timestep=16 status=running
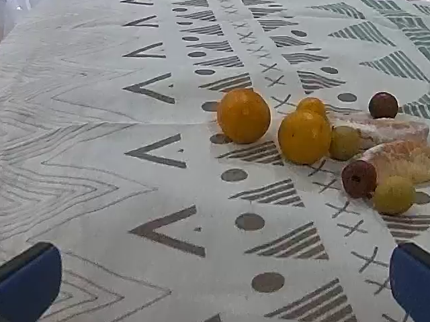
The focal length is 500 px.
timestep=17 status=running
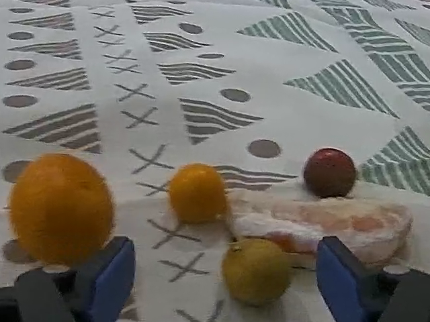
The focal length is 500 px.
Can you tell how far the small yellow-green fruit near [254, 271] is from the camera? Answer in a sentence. I'd estimate 17.2 cm.
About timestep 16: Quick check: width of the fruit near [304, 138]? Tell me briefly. Probably around 3.8 cm.
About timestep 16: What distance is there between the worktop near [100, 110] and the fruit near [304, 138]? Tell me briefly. 16.8 cm or so.
